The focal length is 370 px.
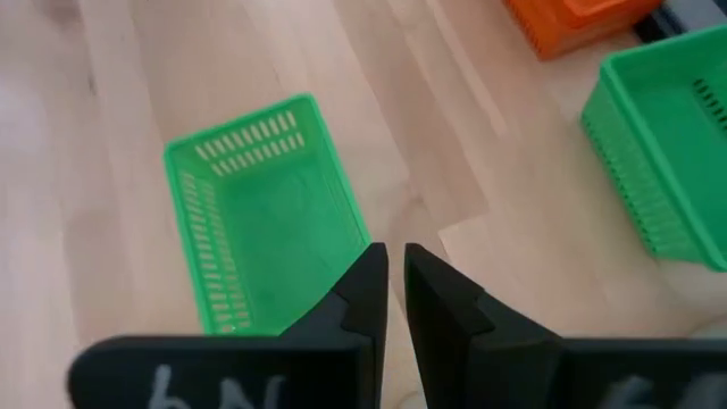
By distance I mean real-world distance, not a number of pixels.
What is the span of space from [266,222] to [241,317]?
73 millimetres

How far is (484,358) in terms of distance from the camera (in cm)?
5.6

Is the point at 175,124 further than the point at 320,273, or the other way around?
the point at 175,124

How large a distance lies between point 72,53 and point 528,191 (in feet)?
1.399

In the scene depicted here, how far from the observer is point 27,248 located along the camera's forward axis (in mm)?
290

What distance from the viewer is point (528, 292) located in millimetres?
266

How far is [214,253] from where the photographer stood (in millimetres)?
255

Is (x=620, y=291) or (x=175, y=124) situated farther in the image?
(x=175, y=124)

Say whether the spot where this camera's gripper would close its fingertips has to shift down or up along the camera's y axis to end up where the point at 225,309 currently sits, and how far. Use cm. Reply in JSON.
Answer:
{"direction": "down", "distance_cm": 5.0}

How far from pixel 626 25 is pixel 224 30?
1.169ft

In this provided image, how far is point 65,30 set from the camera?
34.9cm

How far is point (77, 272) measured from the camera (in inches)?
11.16

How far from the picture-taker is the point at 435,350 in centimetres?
7.8

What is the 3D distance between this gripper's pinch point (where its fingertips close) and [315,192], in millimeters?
193

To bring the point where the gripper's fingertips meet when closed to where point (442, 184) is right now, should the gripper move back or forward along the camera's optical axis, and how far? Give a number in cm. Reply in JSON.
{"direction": "forward", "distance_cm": 18.2}

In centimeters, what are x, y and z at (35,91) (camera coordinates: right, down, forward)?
(-29.9, -10.4, 33.1)

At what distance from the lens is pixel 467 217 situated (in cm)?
28.3

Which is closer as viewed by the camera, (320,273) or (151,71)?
(320,273)

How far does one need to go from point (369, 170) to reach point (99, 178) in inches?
8.89

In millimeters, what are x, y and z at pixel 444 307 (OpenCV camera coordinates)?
(16, 20, 71)

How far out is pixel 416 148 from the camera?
0.987 feet

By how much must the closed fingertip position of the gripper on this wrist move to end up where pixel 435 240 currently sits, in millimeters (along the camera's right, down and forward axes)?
(43, 7, 170)

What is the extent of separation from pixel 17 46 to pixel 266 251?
0.321 meters

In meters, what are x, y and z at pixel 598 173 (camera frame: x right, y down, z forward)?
(0.185, -0.026, 0.289)
